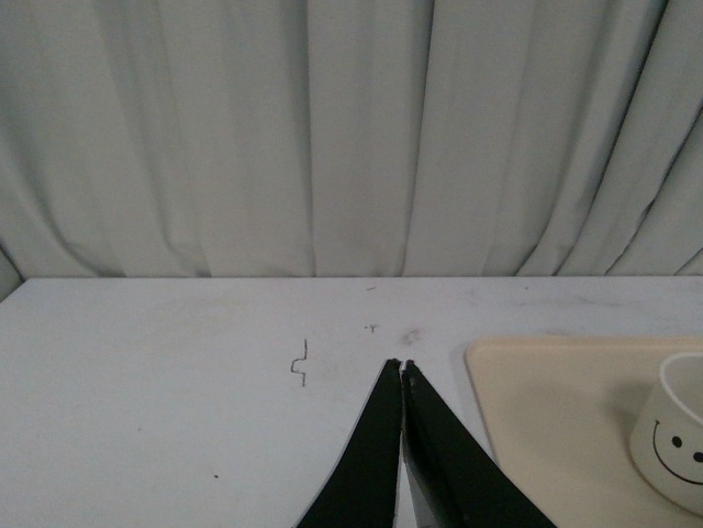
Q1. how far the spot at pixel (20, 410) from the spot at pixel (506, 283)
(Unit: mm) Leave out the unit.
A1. 566

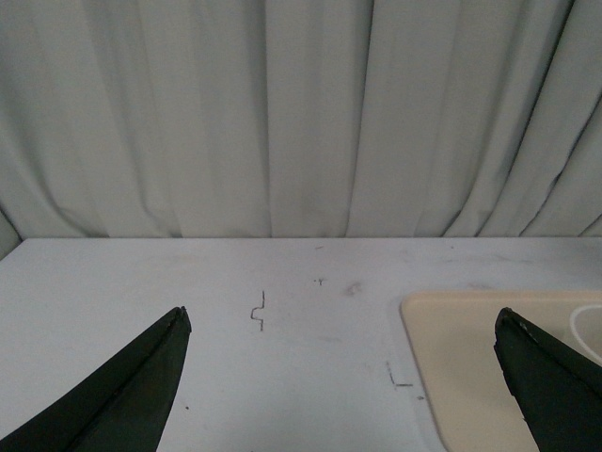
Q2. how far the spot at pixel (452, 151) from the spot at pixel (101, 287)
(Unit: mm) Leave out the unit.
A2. 508

